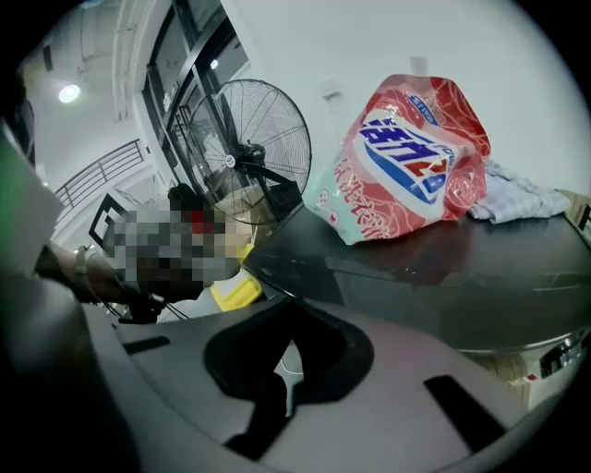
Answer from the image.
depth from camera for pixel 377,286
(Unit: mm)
115mm
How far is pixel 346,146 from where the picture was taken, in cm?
16.1cm
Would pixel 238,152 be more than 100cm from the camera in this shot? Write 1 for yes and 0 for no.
0
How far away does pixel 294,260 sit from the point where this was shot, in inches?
7.5in
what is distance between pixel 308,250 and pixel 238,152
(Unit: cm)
68.3cm
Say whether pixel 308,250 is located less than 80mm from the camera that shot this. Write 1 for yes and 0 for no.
0
